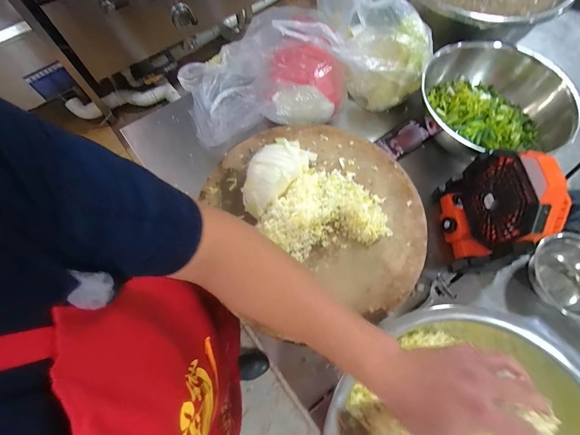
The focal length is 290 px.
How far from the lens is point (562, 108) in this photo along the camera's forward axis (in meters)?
0.605

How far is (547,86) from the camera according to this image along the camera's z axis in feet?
2.025

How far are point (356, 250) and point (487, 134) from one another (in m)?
0.435

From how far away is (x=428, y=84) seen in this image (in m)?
0.734

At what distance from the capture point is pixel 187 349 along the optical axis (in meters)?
0.375

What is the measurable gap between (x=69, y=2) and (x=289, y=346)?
1.481 m

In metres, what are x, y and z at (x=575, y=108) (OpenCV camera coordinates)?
(0.582, -0.221, 0.592)

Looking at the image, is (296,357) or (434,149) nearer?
(296,357)

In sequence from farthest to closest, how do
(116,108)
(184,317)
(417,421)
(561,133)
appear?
(116,108) > (561,133) > (184,317) > (417,421)

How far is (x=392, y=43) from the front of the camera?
63.1 centimetres

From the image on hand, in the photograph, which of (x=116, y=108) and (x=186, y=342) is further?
(x=116, y=108)

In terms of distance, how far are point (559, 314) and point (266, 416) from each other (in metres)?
1.088

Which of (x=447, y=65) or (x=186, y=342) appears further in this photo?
(x=447, y=65)

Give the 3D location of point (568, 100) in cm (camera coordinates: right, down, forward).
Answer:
(56.9, -23.9, 59.3)

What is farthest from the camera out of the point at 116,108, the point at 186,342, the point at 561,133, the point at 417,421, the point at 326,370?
the point at 116,108

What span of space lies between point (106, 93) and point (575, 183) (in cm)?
210.2

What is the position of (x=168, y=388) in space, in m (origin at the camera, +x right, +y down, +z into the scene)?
(-0.115, 0.163, 0.276)

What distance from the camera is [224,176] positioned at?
0.633 m

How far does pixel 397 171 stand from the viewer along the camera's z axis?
627mm

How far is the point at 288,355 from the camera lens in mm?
562

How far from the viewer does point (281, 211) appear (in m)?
0.560

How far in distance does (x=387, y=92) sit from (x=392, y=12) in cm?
16.4

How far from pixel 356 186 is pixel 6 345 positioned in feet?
1.825
